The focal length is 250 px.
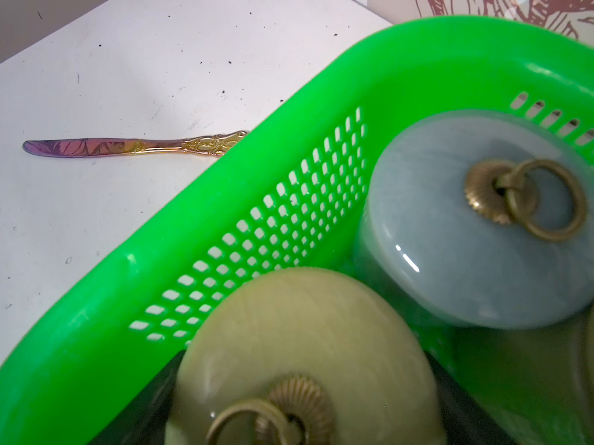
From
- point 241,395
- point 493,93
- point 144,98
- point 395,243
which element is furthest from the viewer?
point 144,98

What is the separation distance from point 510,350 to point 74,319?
6.31 inches

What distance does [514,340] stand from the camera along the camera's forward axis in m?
0.099

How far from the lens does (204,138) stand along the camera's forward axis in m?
0.220

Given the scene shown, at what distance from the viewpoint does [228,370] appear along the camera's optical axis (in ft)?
0.218

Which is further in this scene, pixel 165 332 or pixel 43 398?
pixel 165 332

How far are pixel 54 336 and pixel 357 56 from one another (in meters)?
0.148

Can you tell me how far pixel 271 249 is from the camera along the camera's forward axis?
0.127 m

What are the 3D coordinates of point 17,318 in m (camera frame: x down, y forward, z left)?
(0.065, 0.185, 0.204)

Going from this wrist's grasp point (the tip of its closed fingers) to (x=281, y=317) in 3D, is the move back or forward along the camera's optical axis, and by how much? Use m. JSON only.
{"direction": "back", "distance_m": 0.024}

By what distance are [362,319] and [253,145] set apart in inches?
2.72

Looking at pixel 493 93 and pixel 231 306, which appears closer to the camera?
pixel 231 306

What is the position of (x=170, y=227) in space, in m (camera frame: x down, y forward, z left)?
(0.002, 0.088, 0.044)

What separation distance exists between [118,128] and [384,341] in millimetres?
283

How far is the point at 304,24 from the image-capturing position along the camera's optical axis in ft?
0.875

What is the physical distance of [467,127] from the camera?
0.301ft

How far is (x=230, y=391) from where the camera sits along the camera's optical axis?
6.4 cm

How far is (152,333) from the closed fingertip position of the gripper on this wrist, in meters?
0.060

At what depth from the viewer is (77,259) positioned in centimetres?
19.7

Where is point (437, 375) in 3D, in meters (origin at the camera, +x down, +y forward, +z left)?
(0.042, 0.074, -0.042)

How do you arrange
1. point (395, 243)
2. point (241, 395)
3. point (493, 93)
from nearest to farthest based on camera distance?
point (241, 395), point (395, 243), point (493, 93)

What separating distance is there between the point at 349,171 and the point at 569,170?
0.279 feet

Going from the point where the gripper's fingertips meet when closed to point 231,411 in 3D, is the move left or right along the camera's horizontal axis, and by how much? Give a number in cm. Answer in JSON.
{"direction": "left", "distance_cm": 1.7}

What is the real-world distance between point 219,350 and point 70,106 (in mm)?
314

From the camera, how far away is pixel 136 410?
68 mm

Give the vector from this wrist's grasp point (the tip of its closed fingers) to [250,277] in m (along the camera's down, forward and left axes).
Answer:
(-0.023, 0.033, 0.026)

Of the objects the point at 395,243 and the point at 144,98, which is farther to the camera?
the point at 144,98
